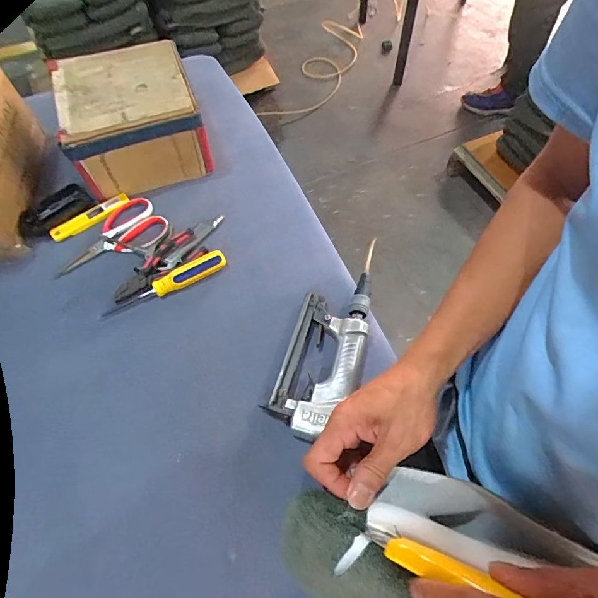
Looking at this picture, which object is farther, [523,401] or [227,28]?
[227,28]

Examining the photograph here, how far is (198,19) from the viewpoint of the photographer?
166.6 cm

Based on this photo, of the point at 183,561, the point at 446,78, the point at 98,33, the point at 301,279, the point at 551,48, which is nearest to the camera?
the point at 551,48

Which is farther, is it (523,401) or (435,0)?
(435,0)

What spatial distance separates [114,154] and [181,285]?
0.240 meters

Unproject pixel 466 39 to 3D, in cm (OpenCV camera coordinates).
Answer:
(91.9, -142.5, 215.8)

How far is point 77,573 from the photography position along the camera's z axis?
0.445 m

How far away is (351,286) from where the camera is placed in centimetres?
60.2

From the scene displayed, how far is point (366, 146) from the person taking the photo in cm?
181.8

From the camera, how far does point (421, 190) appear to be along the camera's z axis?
1693 millimetres

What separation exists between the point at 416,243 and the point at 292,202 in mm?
983

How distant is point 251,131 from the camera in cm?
78.8

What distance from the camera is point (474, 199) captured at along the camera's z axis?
5.472ft

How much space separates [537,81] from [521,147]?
52.96 inches

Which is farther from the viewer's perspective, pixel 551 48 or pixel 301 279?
pixel 301 279

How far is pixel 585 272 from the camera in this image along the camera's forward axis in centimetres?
23.1

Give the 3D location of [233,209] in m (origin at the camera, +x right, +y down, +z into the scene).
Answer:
(-0.114, -0.154, 0.680)

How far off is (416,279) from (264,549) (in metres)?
1.187

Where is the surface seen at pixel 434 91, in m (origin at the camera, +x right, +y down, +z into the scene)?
(0.761, -1.169, 2.212)

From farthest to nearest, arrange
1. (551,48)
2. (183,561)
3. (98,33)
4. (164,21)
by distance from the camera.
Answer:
(164,21), (98,33), (183,561), (551,48)

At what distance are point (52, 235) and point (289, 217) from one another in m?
0.396

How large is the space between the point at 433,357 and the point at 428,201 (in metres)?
1.485

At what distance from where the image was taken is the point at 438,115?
1.789 metres
